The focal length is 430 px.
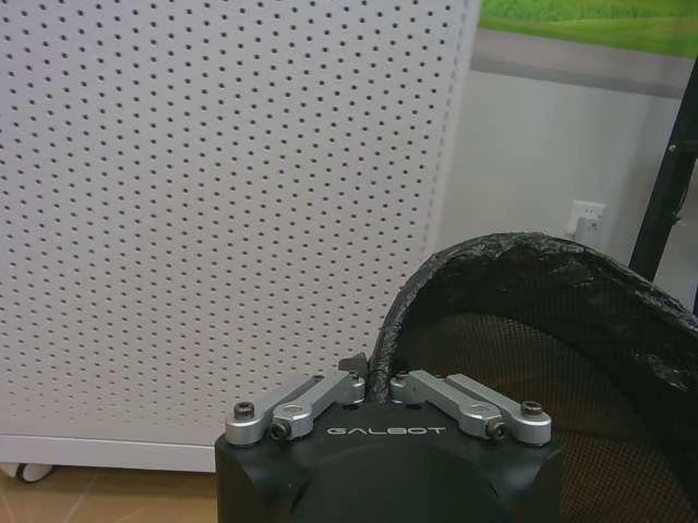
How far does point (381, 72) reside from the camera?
0.45 m

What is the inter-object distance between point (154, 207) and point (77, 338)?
0.19 m

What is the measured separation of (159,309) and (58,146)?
0.20m

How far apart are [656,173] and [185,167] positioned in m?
1.10

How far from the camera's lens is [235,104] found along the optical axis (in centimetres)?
45.1

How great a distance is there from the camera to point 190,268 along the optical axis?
1.639 ft

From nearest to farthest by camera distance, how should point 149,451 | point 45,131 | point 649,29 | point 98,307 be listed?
point 45,131 → point 98,307 → point 149,451 → point 649,29

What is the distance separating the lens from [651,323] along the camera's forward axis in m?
0.26

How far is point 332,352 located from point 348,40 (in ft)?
1.17

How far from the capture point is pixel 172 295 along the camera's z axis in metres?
0.51

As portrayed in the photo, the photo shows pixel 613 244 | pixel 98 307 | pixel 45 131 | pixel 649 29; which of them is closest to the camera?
pixel 45 131

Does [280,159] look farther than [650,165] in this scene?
No

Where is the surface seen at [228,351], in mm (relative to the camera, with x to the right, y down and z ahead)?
(-150, 105, 535)

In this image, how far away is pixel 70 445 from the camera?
0.56 meters

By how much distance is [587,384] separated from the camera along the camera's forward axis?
0.28 metres

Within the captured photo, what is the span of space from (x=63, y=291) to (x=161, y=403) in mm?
181

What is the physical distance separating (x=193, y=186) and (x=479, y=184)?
751 millimetres

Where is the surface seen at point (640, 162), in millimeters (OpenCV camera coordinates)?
(708, -252, 1038)

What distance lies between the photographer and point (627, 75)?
3.207 ft

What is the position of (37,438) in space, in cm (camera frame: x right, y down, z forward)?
(-39.9, 22.0, 54.8)

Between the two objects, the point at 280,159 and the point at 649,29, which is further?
the point at 649,29

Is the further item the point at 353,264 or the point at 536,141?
the point at 536,141

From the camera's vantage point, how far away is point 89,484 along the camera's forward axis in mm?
633
